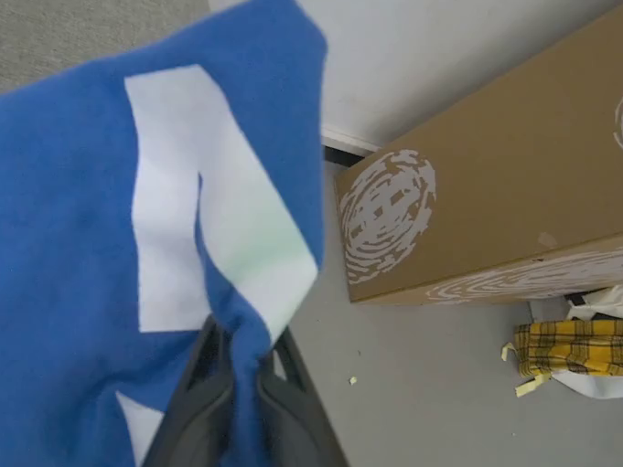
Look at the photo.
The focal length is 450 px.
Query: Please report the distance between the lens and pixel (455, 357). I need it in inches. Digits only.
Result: 36.4
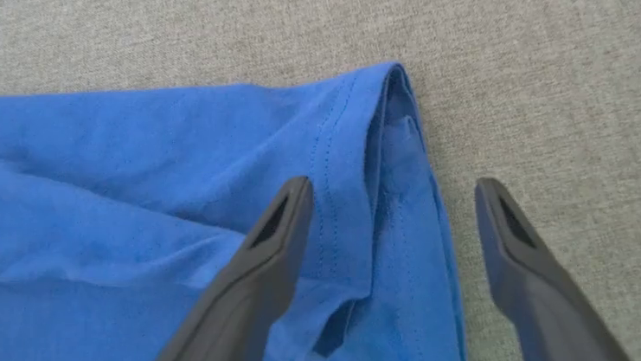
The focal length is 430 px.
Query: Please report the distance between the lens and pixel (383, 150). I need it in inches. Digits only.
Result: 5.9
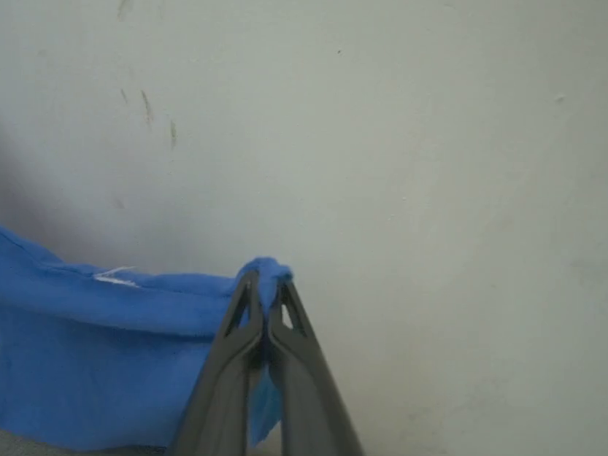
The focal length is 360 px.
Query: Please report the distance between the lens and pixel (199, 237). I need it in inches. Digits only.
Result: 9.4
